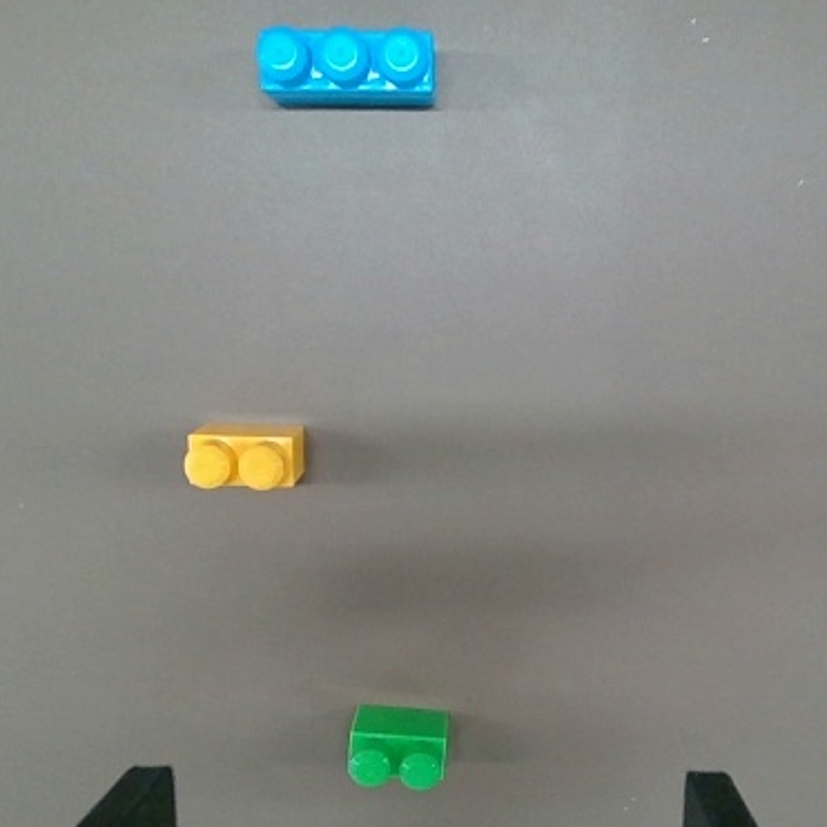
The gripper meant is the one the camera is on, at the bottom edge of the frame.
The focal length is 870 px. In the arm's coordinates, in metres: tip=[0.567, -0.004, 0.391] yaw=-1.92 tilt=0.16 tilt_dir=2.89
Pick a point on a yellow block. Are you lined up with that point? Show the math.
Yellow block: at (230, 455)
Spot straight below the gripper: (461, 406)
Offset right in the image ~ -0.134 m
Offset up in the image ~ -0.017 m
Image right, in the arm's axes = (cos(yaw), sin(yaw)) = (cos(-1.92), sin(-1.92)) = (-0.342, -0.940)
Image up, in the arm's axes = (-sin(yaw), cos(yaw)) = (0.940, -0.342)
Move = offset right * image right + offset up * image up = -0.134 * (-0.342, -0.940) + (-0.017) * (0.940, -0.342) = (0.030, 0.132) m
New position = tip + move = (0.567, -0.004) + (0.030, 0.132) = (0.597, 0.128) m
Distance to move = sqrt(0.030**2 + 0.132**2) = 0.135 m
Lined up (within 0.02 m)? 0.135 >= 0.02, so no
